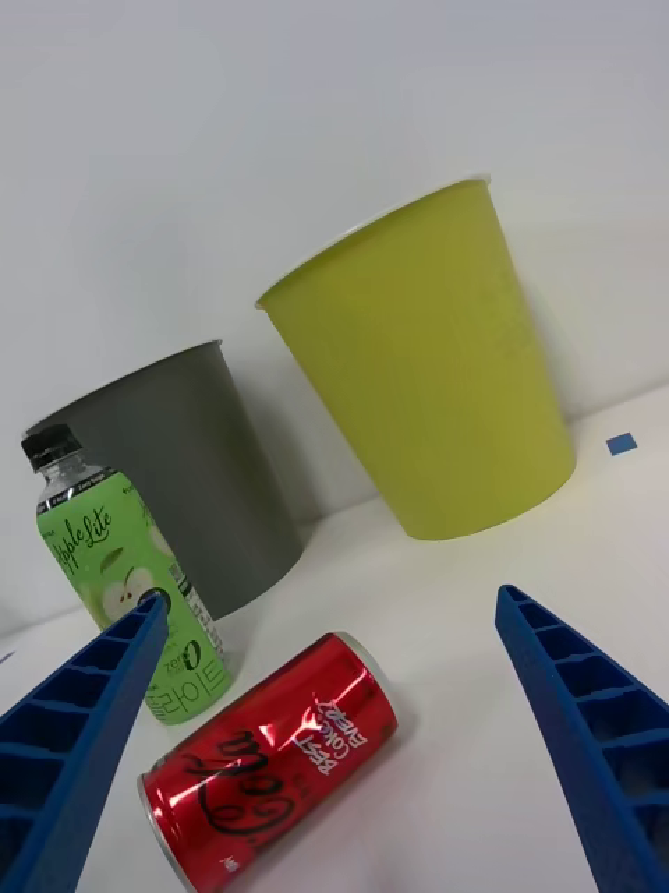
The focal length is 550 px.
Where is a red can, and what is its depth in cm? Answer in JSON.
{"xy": [258, 768], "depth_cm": 21.5}
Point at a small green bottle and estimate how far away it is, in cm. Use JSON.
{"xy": [103, 535], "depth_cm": 33.0}
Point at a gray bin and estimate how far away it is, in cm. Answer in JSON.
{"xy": [187, 436], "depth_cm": 46.8}
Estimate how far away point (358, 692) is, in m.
0.232
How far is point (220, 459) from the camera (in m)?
0.488
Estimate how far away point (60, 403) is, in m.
0.701
